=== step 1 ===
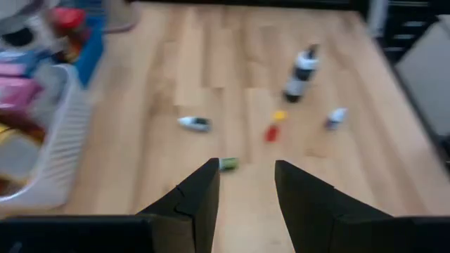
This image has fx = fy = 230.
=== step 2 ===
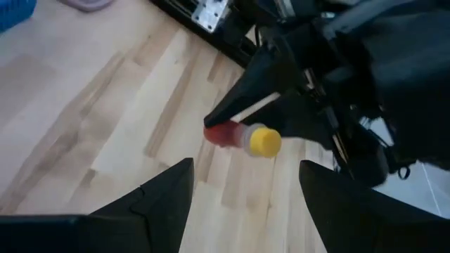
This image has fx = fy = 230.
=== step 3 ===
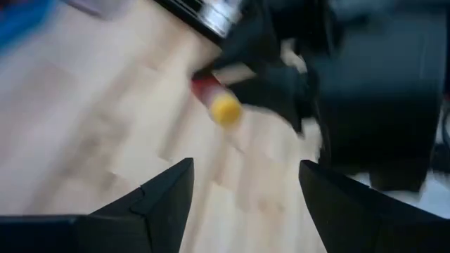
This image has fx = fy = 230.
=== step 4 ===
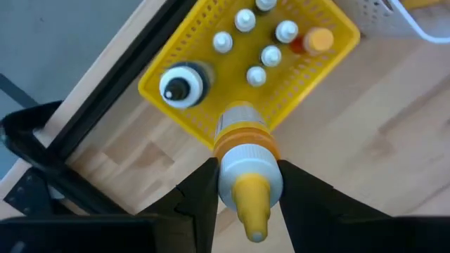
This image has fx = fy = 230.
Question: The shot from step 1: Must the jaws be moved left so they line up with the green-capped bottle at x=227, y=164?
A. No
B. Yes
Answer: B

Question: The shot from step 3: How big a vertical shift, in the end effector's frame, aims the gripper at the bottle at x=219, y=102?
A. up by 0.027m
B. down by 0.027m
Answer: A

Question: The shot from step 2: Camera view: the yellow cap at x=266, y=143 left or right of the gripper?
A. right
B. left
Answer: A

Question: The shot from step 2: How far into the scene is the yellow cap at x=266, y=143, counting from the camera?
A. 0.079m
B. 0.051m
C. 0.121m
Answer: C

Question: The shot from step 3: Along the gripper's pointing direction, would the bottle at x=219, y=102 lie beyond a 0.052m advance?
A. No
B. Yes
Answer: A

